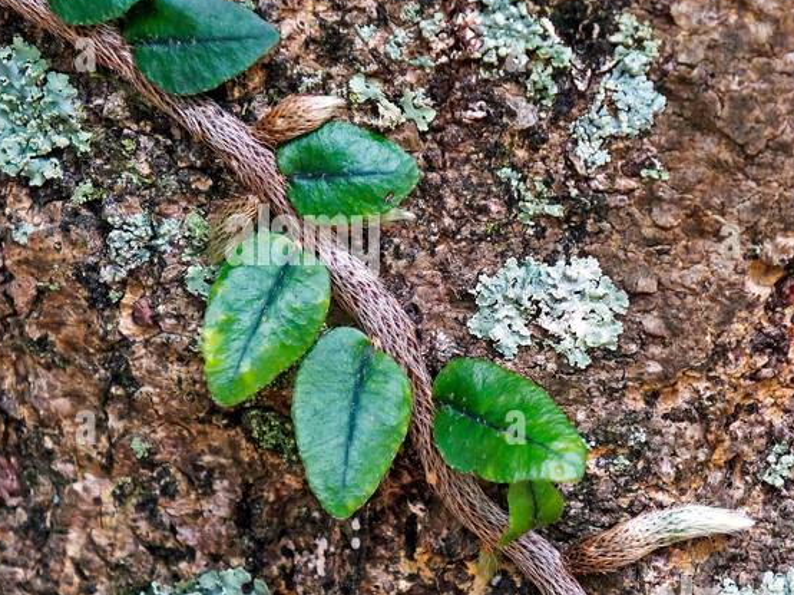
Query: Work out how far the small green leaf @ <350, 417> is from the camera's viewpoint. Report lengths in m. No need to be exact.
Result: About 0.21 m from the camera.
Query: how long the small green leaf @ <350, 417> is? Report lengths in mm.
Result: Around 24 mm, longest side.
